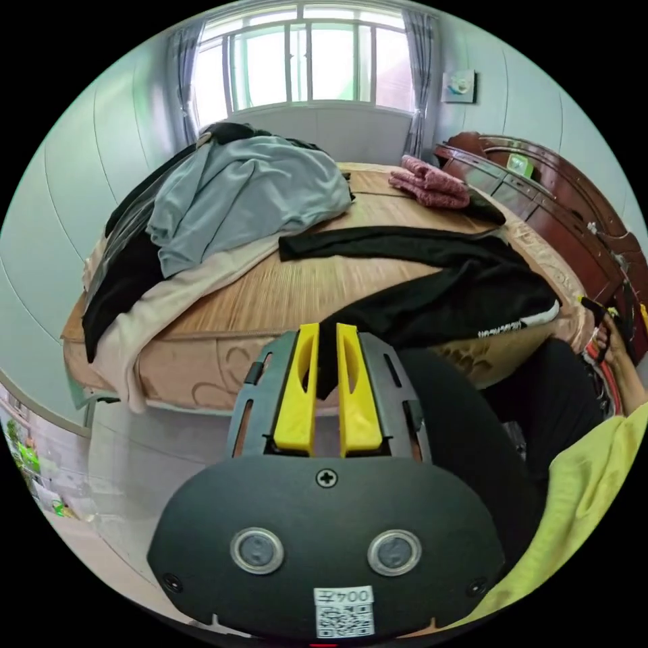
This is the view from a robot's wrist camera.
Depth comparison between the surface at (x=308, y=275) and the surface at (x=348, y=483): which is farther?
The surface at (x=308, y=275)
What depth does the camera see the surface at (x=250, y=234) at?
Roughly 45.8 cm
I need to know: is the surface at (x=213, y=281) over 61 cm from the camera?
No
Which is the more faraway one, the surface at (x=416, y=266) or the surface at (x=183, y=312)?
The surface at (x=416, y=266)
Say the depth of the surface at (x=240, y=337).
Roughly 30.8 cm
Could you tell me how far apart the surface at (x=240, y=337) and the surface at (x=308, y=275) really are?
Roughly 19.4 cm
